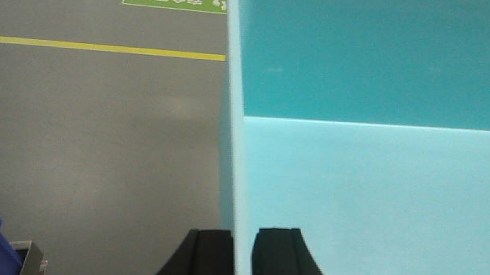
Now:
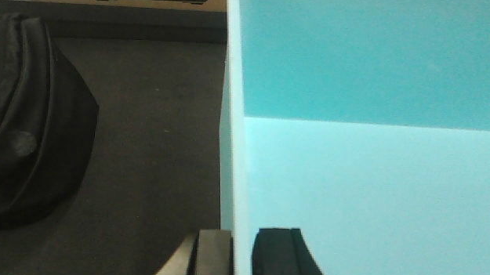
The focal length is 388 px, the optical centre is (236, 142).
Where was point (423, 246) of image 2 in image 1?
[422, 204]
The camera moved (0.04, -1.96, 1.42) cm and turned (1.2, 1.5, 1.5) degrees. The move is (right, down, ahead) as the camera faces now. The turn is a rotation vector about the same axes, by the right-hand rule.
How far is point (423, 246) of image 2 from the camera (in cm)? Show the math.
Same point in image 1: (422, 204)
Lens distortion: small
Without the rotation = (422, 204) rotated by (-1.2, -1.5, -1.5) degrees = (412, 207)
Disparity in y = 207 - 246 = -39 px
Pixels from centre = 207 - 142 = 65 px
Depth = (focal length · move down - pixels from centre · move ahead) / disparity = (388 · (-1.96) - 65 · 1.42) / (-39) = (-760.48 - 92.3) / (-39) = -852.78 / (-39) = 21.9 cm
